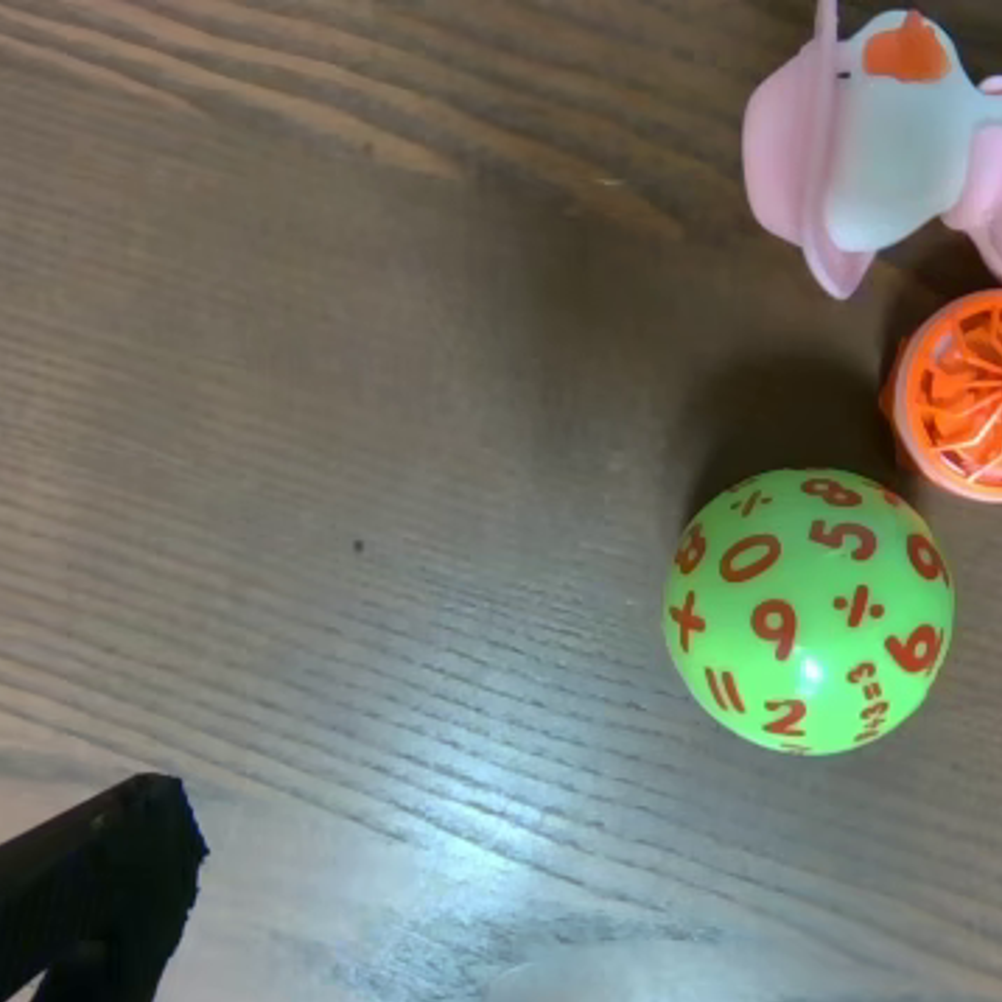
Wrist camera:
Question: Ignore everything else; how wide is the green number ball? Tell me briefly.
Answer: 2.4 inches or so.

